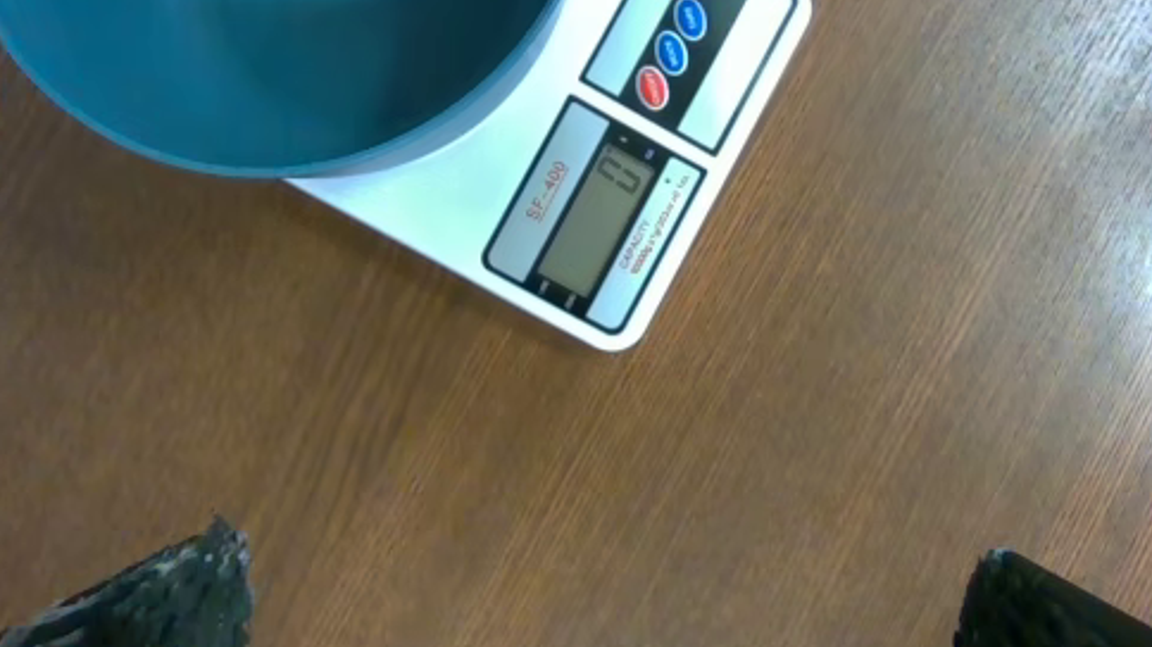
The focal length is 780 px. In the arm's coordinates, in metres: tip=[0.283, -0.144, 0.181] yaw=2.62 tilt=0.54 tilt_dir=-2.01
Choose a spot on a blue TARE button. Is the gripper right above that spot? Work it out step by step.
Blue TARE button: pixel (689, 10)
Going straight down, the gripper lands at: (640, 447)
Offset right in the picture: about 0.016 m
Offset up in the picture: about 0.156 m
Picture right, in the arm's axes = (cos(yaw), sin(yaw)) = (cos(2.62), sin(2.62)) = (-0.867, 0.498)
Picture up, in the arm's axes = (-sin(yaw), cos(yaw)) = (-0.498, -0.867)
Move = offset right * picture right + offset up * picture up = 0.016 * (-0.867, 0.498) + 0.156 * (-0.498, -0.867) = (-0.092, -0.127) m
New position = tip + move = (0.283, -0.144) + (-0.092, -0.127) = (0.191, -0.271) m
Length of the move = sqrt((-0.092)^2 + (-0.127)^2) = 0.157 m
Lined up (within 0.02 m)? 0.157 >= 0.02, so no
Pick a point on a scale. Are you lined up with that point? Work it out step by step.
Scale: pixel (551, 196)
Going straight down, the gripper lands at: (640, 447)
Offset right in the picture: about -0.032 m
Offset up in the picture: about 0.088 m
Picture right, in the arm's axes = (cos(yaw), sin(yaw)) = (cos(2.62), sin(2.62)) = (-0.867, 0.498)
Picture up, in the arm's axes = (-sin(yaw), cos(yaw)) = (-0.498, -0.867)
Move = offset right * picture right + offset up * picture up = -0.032 * (-0.867, 0.498) + 0.088 * (-0.498, -0.867) = (-0.016, -0.092) m
New position = tip + move = (0.283, -0.144) + (-0.016, -0.092) = (0.267, -0.236) m
Length of the move = sqrt((-0.016)^2 + (-0.092)^2) = 0.093 m
Lined up (within 0.02 m)? 0.093 >= 0.02, so no
